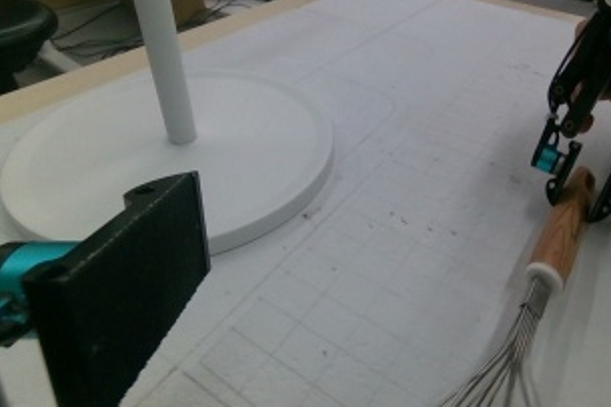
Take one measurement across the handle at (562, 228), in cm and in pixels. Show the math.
True span ≈ 2.0 cm
Edges: (546, 222), (582, 236)
Span in pixels = sqrt((582 - 546)^2 + (236 - 222)^2) = 39 px
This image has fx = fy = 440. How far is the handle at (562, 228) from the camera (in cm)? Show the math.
Depth = focal length * true span / span in pixels = 440 * 2.0 / 39 = 22.6 cm
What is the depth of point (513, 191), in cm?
29.6
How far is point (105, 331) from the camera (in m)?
0.06
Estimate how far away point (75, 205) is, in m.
0.24
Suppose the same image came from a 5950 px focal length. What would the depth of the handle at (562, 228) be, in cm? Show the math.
Depth = focal length * true span / span in pixels = 5950 * 2.0 / 39 = 305.1 cm
